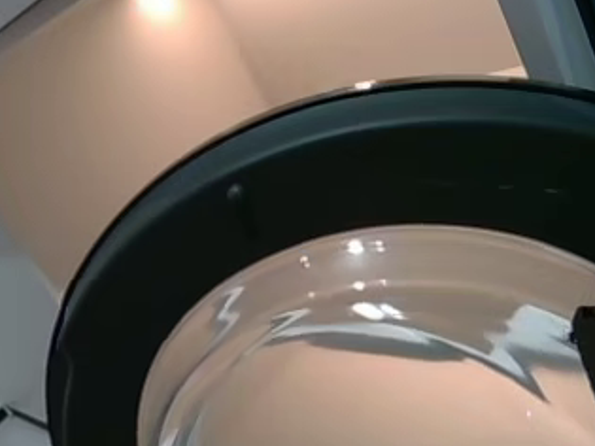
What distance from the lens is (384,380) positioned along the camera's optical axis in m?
0.33

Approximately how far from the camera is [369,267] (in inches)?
12.96

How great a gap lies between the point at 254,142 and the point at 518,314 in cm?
13.2

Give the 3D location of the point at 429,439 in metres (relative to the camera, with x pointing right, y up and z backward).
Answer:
(0.058, -0.097, -0.342)

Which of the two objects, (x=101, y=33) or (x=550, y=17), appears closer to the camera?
(x=550, y=17)

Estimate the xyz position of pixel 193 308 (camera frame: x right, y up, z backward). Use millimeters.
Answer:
(-51, -42, -358)

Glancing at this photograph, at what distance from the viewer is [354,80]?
3.485ft

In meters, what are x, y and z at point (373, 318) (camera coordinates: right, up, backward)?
(0.031, -0.041, -0.323)

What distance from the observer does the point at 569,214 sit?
326 millimetres

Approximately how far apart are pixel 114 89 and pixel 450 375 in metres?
0.79

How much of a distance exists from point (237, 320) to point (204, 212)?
53 millimetres

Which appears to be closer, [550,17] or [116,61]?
[550,17]

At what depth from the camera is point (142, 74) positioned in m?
1.04

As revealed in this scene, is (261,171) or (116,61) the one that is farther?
(116,61)

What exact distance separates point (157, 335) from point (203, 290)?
37 millimetres

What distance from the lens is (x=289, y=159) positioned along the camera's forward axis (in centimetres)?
32.3

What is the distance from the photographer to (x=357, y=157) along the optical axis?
320mm

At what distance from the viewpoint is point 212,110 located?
1.13 metres

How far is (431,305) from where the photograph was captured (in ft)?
1.05

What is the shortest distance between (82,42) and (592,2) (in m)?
0.76

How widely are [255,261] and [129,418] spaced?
12.2 centimetres
